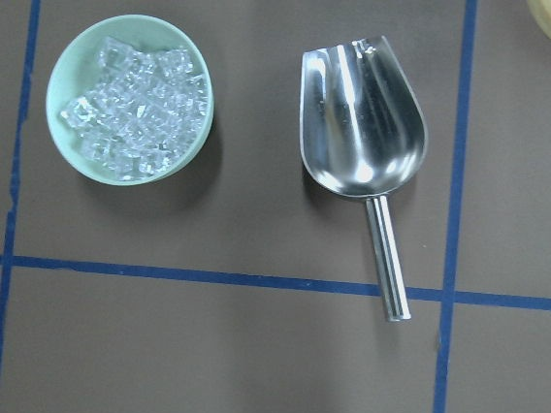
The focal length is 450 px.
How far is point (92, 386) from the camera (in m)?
0.404
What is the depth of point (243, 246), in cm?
39.6
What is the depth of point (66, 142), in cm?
36.3
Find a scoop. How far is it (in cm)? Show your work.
Pixel: (363, 128)
Edge pixels: (349, 42), (389, 320)
Span in pixels = √((389 - 349)² + (320 - 42)²) = 281 px
Actual span ≈ 23.5 cm
Depth = focal length · actual span / span in pixels = 450 · 23.5 / 281 = 37.6 cm
